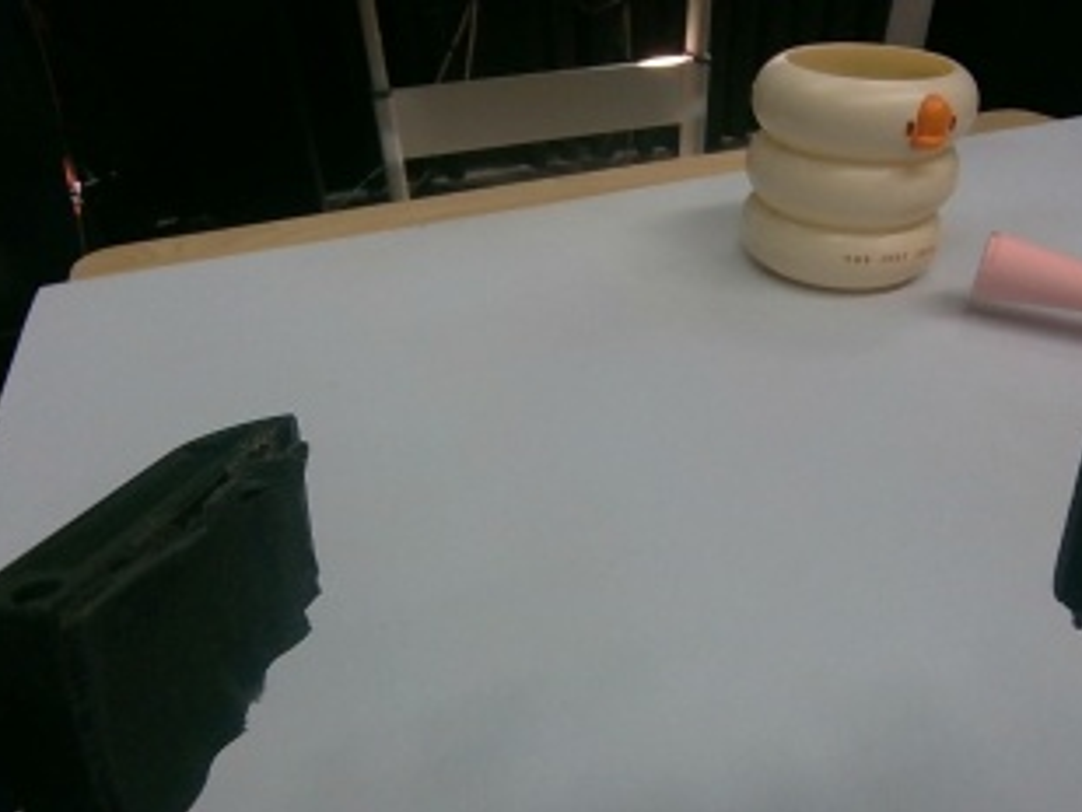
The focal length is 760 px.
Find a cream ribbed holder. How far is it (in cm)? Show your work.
Position in the image: (863, 106)
Endpoints: (747, 155), (956, 176)
Apparent size = √((956 − 747)² + (176 − 155)²) = 210 px
Physical size ≈ 9.8 cm
Depth = focal length × physical size ÷ apparent size = 760 × 9.8 ÷ 210 = 35.5 cm
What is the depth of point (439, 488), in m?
0.264
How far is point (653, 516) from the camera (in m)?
0.253
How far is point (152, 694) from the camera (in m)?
0.062
